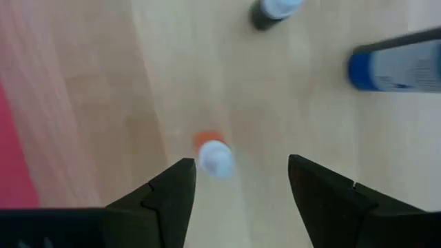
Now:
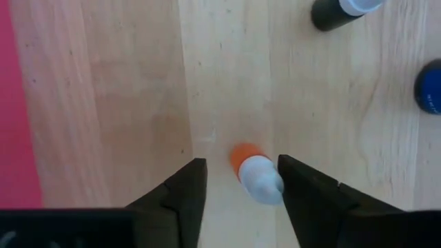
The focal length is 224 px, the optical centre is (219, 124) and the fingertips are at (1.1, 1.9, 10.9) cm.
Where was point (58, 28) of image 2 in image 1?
[31, 51]
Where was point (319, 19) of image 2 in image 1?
[256, 20]
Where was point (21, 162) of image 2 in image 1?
[14, 168]
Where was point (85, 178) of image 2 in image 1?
[73, 177]
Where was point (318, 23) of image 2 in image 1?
[256, 22]
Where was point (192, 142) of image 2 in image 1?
[162, 136]
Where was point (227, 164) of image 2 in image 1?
[192, 150]
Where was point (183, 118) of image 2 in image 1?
[151, 117]
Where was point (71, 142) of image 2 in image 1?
[56, 147]
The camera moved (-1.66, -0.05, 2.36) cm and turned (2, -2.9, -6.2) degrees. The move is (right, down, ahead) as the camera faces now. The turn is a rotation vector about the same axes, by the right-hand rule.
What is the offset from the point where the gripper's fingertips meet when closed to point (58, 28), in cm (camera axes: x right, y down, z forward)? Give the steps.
Match in image 1: (31, 51)
Lens distortion: small
Without the rotation = (31, 51) rotated by (-2, 2.9, 6.2) degrees = (60, 44)
Parallax in y = 44 - 28 = 16 px
Pixels from centre = 44 - 124 = -80 px
Depth = (focal length × move down - pixels from centre × move ahead) / parallax = (224 × (-0.05) - (-80) × 2.36) / 16 = (-11.2 - (-188.8)) / 16 = 177.6 / 16 = 11.1 cm
Right of the camera = (x - centre x) × depth / focal length = (58 - 219) × 11.1 / 224 = -8.0 cm
Down from the camera = (y - centre y) × depth / focal length = (28 - 124) × 11.1 / 224 = -4.8 cm
Offset = (right, down, depth) - fingertips = (-8.0, -4.8, 11.1) - (1.1, 1.9, 10.9) = (-9.1, -6.7, 0.2) cm
Between the fingers? no
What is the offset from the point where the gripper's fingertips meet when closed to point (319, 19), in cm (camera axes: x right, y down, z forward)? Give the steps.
Match in image 1: (256, 20)
Lens distortion: small
Without the rotation = (256, 20) rotated by (-2, 2.9, 6.2) degrees = (278, 33)
Parallax in x = 278 - 319 = -41 px
Pixels from centre = 278 - 219 = 59 px
Depth = (focal length × move right - pixels from centre × move ahead) / parallax = (224 × (-1.66) - 59 × 2.36) / (-41) = (-371.84 - 139.24) / (-41) = -511.08 / (-41) = 12.5 cm
Right of the camera = (x - centre x) × depth / focal length = (319 - 219) × 12.5 / 224 = 5.6 cm
Down from the camera = (y - centre y) × depth / focal length = (19 - 124) × 12.5 / 224 = -5.9 cm
Offset = (right, down, depth) - fingertips = (5.6, -5.9, 12.5) - (1.1, 1.9, 10.9) = (4.5, -7.8, 1.6) cm
Between the fingers? no
